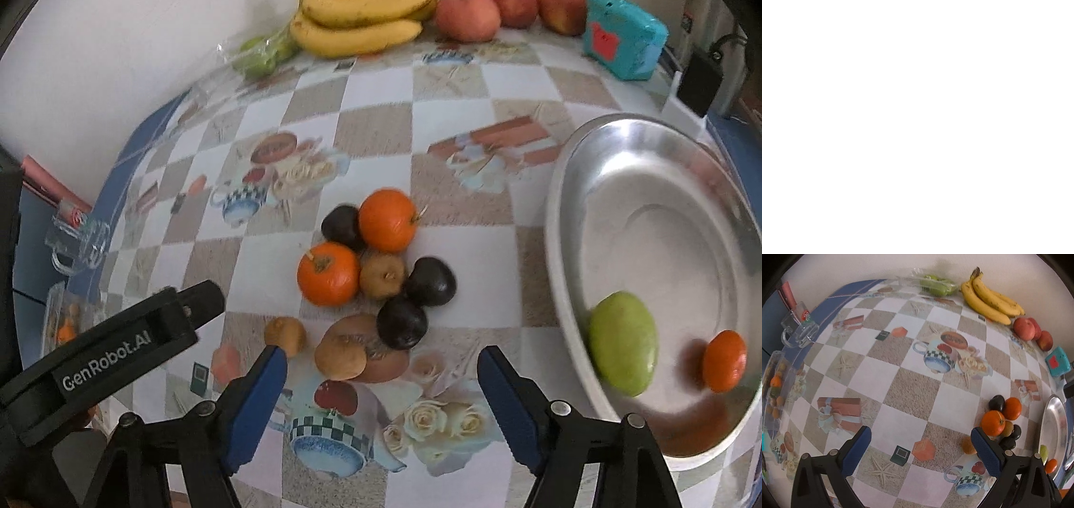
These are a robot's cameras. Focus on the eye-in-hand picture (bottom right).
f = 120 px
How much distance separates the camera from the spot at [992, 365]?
Close to 0.190 m.
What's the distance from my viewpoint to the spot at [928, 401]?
Approximately 0.164 m.
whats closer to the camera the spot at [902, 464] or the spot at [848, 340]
The spot at [902, 464] is closer.
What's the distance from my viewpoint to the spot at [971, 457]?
0.140 m from the camera.
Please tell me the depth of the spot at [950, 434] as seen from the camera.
Roughly 0.151 m.
